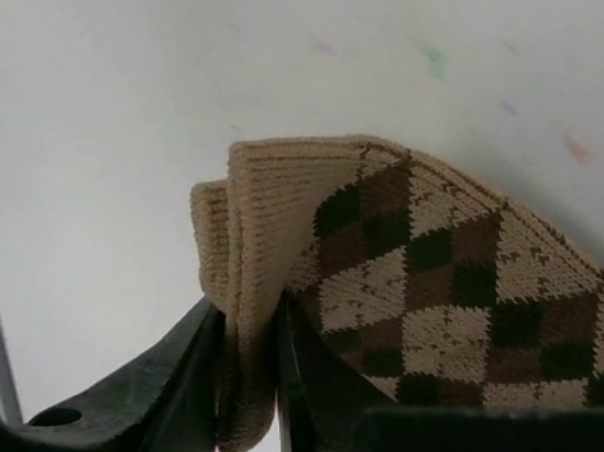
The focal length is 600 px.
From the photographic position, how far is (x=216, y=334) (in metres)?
0.127

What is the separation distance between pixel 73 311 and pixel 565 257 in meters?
0.198

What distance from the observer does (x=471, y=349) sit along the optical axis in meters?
0.152

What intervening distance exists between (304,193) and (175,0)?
83 mm

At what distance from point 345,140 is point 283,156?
0.025 meters

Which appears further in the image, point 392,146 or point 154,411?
point 392,146

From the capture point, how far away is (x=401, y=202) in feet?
0.495

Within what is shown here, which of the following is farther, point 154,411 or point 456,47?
point 456,47

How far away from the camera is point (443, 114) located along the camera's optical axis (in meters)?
0.149

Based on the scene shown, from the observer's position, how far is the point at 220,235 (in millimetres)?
125

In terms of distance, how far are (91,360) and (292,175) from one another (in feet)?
0.568

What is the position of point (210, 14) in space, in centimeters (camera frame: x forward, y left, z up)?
(17.4, 2.7, 6.2)

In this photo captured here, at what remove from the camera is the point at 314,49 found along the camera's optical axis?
161 mm

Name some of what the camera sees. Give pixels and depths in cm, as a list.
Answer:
- brown-and-tan argyle sock (457, 284): 15.1 cm

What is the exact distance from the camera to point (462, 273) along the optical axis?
150 mm

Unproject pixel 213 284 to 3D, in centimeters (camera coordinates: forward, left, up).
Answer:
(12.8, 1.9, -1.3)

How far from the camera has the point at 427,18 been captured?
0.473 ft

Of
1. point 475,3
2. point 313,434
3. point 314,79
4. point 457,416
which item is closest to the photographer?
point 457,416
